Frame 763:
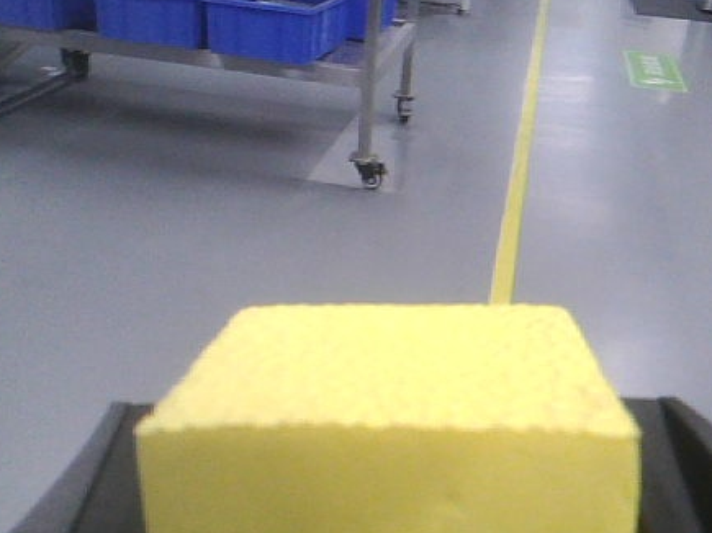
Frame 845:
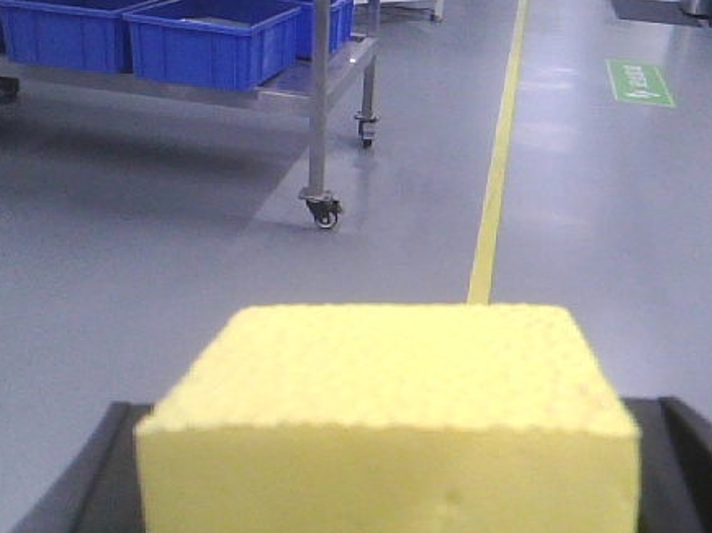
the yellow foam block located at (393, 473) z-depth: 8 centimeters
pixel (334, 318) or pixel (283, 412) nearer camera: pixel (283, 412)
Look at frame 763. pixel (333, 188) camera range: 252 centimeters
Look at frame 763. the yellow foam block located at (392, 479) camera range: 8 centimeters
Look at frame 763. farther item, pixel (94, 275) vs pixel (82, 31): pixel (82, 31)
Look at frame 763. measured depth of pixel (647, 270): 215 centimeters
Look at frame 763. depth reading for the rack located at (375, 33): 231 centimeters
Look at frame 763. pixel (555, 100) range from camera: 341 centimeters
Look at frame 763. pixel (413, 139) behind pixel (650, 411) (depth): 281 centimeters
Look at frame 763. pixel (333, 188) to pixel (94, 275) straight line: 80 centimeters
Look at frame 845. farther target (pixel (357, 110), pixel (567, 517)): pixel (357, 110)
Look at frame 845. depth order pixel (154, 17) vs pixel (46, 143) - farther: pixel (46, 143)
